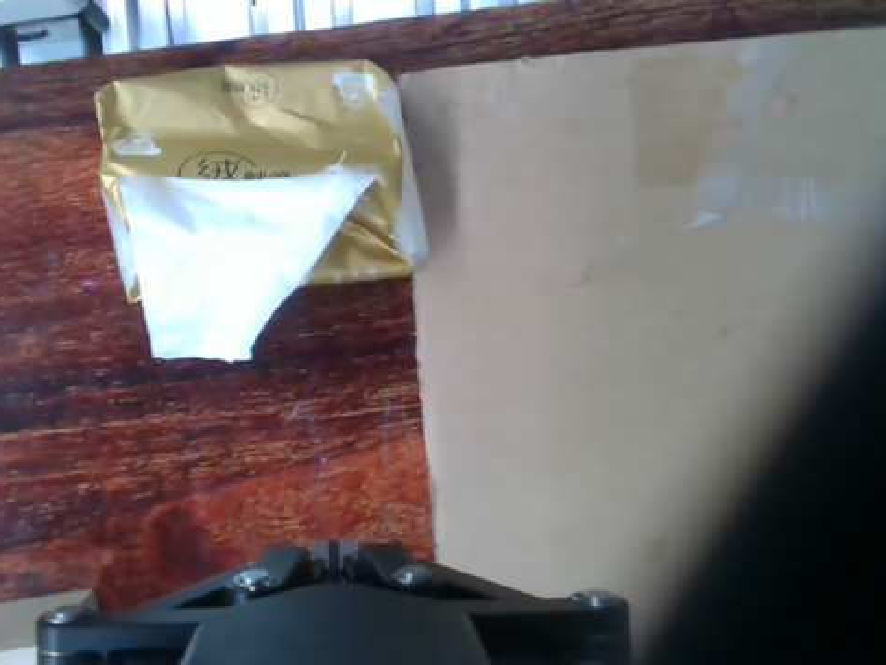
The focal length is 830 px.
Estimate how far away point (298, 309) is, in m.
0.40
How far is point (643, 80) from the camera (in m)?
0.39
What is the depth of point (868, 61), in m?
0.39
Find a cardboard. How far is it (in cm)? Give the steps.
Location: (652, 181)
Endpoints: (667, 49), (698, 554)
Span in the image = sqrt((698 - 667)**2 + (554 - 49)**2) = 506 px
Actual span ~ 24.1 cm
Depth = focal length * actual span / span in the image = 830 * 24.1 / 506 = 39.5 cm
